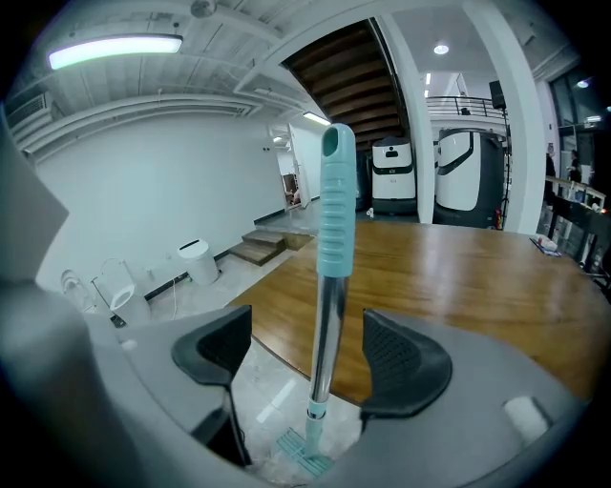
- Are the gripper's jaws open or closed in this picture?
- Open
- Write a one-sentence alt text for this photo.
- A fisheye view past two dark gripper fingers shows a teal-handled tool with a metal shaft, in a white-walled room with a wooden table and stairs.
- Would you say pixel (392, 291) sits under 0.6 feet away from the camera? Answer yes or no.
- No.
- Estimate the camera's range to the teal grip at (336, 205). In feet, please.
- 0.3 feet.
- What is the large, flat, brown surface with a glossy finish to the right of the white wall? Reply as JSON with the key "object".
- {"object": "wooden table"}
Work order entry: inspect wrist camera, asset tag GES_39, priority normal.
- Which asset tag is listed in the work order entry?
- The asset tag listed is GES_39.
